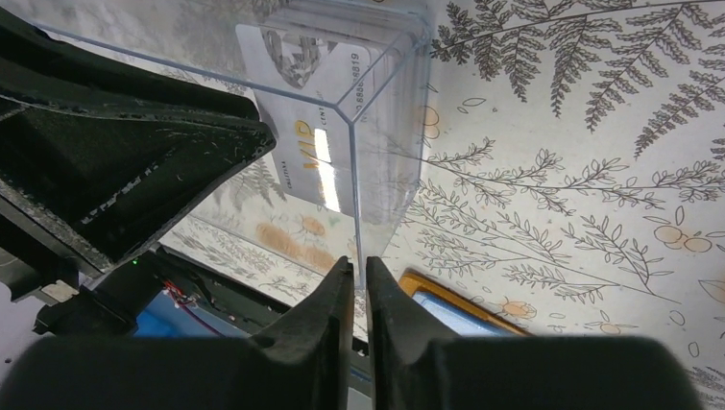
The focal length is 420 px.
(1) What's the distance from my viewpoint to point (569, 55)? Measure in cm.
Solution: 13.2cm
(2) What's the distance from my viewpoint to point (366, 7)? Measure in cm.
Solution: 15.4cm
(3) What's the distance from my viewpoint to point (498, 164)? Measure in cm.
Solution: 17.6cm
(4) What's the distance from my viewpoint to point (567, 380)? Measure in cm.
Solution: 3.1cm
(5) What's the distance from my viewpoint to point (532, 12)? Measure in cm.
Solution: 12.9cm
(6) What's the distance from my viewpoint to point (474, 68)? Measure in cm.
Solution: 15.1cm
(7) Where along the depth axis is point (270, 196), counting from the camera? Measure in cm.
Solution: 28.4cm
